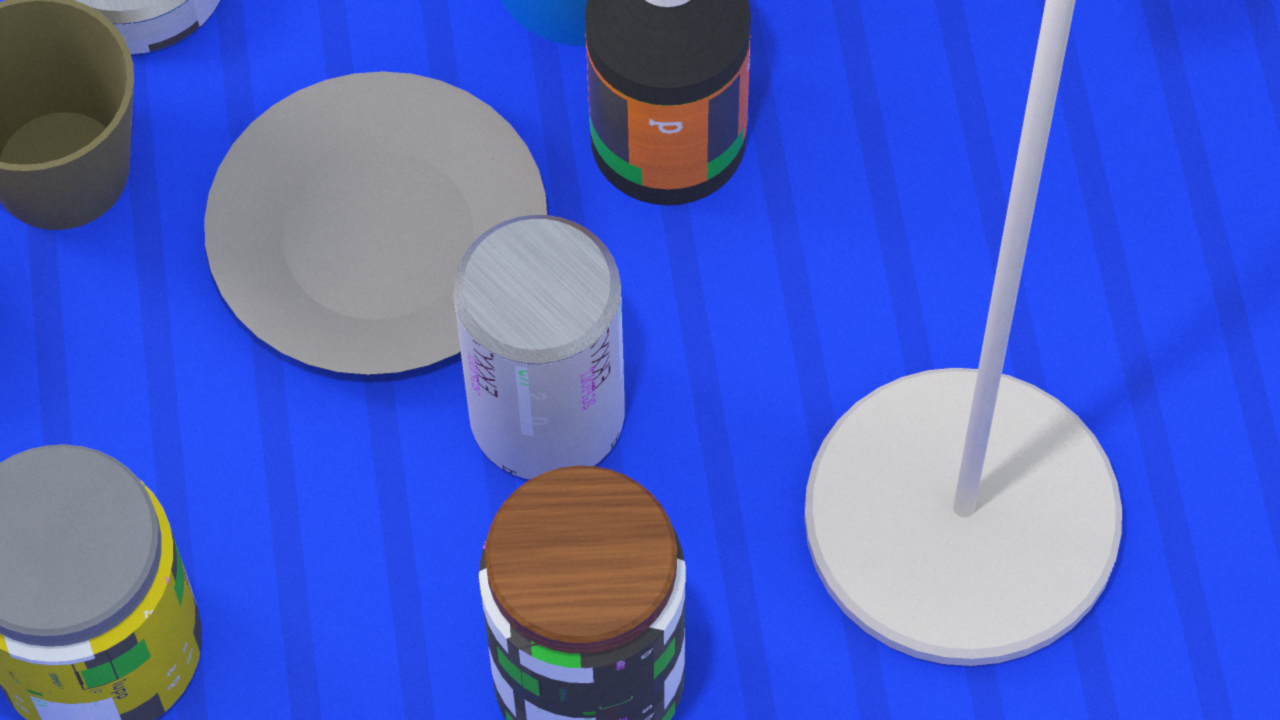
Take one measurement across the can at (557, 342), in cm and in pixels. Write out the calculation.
Actual size ~ 6.4 cm
Endpoints: (461, 355), (621, 335)
Size in pixels = sqrt((621 - 461)**2 + (355 - 335)**2) = 161 px
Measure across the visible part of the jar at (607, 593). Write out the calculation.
Actual size ~ 7.7 cm
Endpoints: (481, 593), (684, 593)
Size in pixels = 684 - 481 = 203 px
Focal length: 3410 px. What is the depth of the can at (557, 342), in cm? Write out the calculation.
Distance = focal length * actual size / size in pixels = 3410 * 6.4 / 161 = 135.6 cm
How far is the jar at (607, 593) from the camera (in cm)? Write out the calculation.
Distance = focal length * actual size / size in pixels = 3410 * 7.7 / 203 = 129.3 cm
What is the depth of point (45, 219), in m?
1.480
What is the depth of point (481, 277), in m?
1.344
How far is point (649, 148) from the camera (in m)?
1.452
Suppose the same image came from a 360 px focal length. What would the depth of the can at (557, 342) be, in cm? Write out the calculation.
Distance = focal length * actual size / size in pixels = 360 * 6.4 / 161 = 14.3 cm
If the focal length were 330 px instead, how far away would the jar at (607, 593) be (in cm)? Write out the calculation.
Distance = focal length * actual size / size in pixels = 330 * 7.7 / 203 = 12.5 cm
